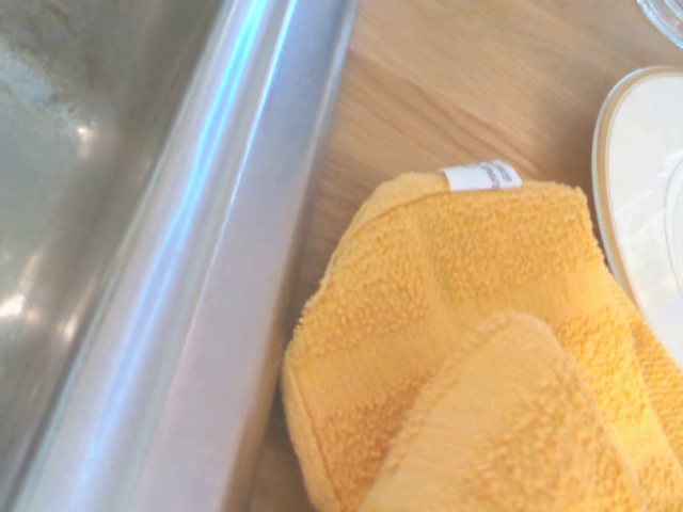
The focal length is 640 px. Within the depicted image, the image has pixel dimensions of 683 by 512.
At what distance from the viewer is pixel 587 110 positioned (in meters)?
0.30

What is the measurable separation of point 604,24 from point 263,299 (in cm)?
28.8

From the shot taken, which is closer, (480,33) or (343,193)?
(343,193)

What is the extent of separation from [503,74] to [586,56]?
2.89 inches

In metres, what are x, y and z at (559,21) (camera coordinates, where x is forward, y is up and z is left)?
(0.331, 0.122, -0.107)

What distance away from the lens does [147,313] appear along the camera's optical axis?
146 millimetres

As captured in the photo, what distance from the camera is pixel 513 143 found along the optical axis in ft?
0.85

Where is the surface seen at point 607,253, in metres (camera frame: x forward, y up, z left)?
(0.224, 0.002, -0.089)

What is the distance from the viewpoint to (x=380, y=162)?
0.715 ft

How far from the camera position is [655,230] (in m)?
0.25

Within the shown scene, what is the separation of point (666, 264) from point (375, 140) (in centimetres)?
11.9

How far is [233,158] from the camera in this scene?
17.3 centimetres

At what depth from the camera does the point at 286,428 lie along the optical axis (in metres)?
0.16

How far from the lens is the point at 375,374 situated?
0.487 ft

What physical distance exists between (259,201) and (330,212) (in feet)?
0.10

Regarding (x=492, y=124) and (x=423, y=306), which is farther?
(x=492, y=124)

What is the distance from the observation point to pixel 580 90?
307mm

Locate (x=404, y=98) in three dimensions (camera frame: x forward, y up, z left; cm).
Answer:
(24.1, 6.1, -2.0)

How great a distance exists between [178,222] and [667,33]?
0.35 metres

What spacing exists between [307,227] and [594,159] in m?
0.13

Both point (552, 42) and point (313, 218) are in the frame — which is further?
point (552, 42)
